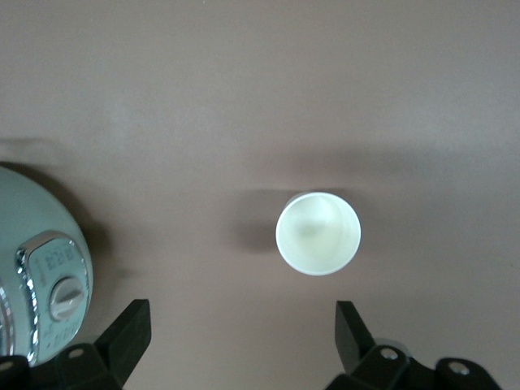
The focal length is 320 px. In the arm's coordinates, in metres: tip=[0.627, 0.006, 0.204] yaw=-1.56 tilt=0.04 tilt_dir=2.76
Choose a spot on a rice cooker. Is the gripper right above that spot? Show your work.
Rice cooker: pixel (40, 301)
Spot straight below the gripper: (256, 228)
Gap right in the image ≈ -0.184 m
Gap up in the image ≈ -0.037 m
Image right, in the arm's axes = (cos(yaw), sin(yaw)) = (cos(-1.56), sin(-1.56)) = (0.011, -1.000)
Image up, in the arm's axes = (-sin(yaw), cos(yaw)) = (1.000, 0.011)
Move = gap right · image right + gap up · image up = -0.184 · (0.011, -1.000) + (-0.037) · (1.000, 0.011) = (-0.039, 0.184) m
Target = tip + move = (0.627, 0.006) + (-0.039, 0.184) = (0.588, 0.190) m
Length of the move = √((-0.039)² + 0.184²) = 0.188 m
Lined up (within 0.02 m)? 0.188 ≥ 0.02, so no
